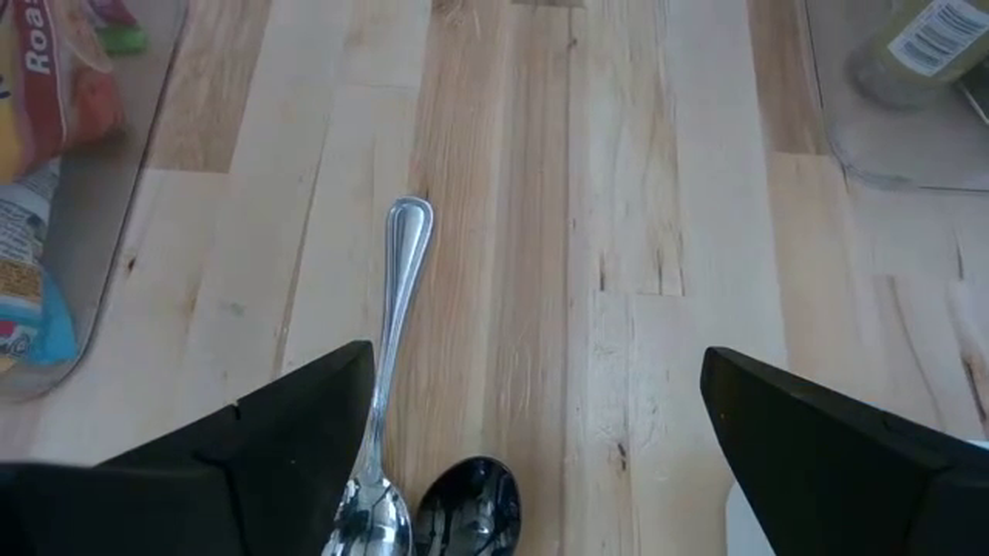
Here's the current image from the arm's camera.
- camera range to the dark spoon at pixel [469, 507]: 17.9 cm
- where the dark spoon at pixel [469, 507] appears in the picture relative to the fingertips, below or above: Below
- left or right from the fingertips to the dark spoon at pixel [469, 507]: Left
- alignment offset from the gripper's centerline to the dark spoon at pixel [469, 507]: Left by 2.0 cm / down by 8.3 cm
